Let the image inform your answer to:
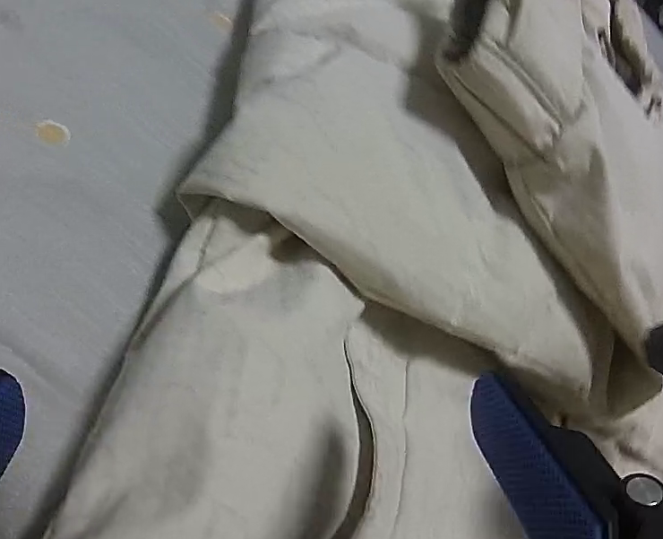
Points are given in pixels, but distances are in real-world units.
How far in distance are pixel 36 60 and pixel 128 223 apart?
76 mm

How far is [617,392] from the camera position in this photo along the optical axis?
0.235m

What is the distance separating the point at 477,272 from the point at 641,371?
0.356ft

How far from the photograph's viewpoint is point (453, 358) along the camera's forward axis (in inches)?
9.12

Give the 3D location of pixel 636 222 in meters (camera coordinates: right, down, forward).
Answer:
(0.131, -0.017, 0.208)

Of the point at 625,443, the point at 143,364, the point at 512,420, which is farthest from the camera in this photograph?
the point at 625,443

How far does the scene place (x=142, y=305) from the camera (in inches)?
6.81

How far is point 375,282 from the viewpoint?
0.182m

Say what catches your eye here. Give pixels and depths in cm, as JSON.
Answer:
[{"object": "sleeve", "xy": [529, 103], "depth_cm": 18.2}, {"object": "coat", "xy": [340, 370], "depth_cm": 17.6}]

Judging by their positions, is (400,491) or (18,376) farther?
(400,491)

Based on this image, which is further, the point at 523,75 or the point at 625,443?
the point at 625,443

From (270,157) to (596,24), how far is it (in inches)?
14.36

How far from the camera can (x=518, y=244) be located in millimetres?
208

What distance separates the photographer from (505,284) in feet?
0.662

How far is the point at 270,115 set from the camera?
0.179 metres

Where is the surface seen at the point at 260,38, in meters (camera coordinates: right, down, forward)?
(-0.027, -0.093, 0.206)

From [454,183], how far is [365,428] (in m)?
0.093

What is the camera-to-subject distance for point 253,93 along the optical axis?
18.7 cm
